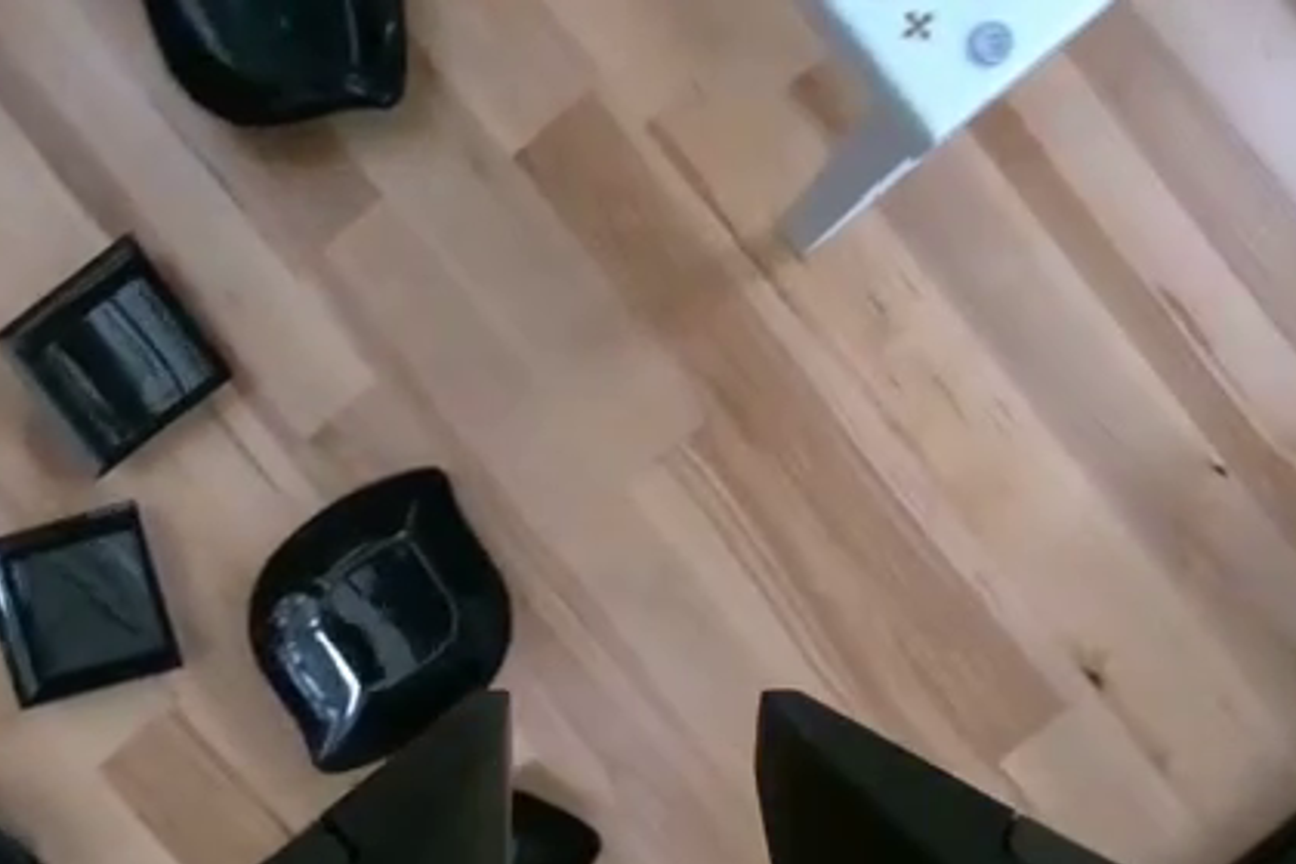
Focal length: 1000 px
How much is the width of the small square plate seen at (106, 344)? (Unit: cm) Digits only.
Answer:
6.0
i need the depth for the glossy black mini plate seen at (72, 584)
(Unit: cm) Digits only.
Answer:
36.8
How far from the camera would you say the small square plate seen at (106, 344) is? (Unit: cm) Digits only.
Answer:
36.0
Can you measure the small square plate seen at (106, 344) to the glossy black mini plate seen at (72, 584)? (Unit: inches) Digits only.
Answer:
3.5
